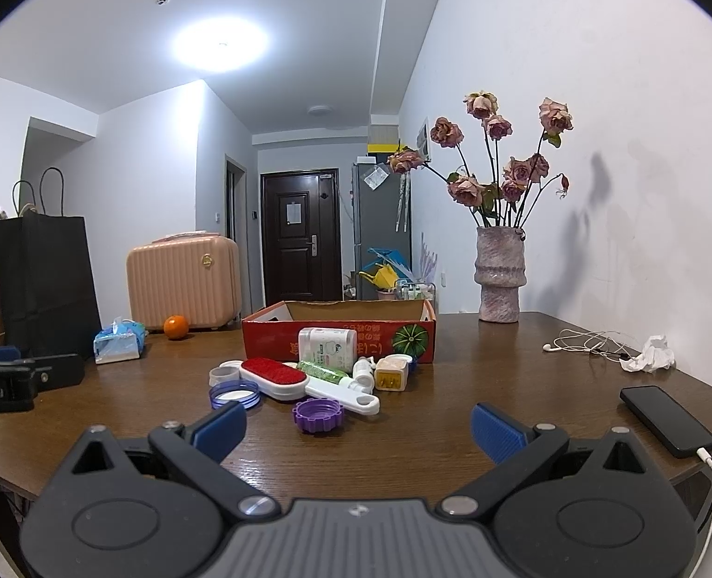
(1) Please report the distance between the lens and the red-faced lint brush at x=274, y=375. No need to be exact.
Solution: I'd say 432 millimeters.
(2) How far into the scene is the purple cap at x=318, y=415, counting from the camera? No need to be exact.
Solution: Its depth is about 342 millimeters.
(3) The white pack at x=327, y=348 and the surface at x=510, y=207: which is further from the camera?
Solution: Looks like the surface at x=510, y=207.
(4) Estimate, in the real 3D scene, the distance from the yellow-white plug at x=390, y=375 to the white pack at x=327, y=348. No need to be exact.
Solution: Estimated: 113 millimeters.
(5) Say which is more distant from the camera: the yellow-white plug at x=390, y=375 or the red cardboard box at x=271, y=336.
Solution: The red cardboard box, it's more distant.
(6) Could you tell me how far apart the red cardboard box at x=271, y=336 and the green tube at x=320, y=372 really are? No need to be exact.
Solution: ~154 millimeters
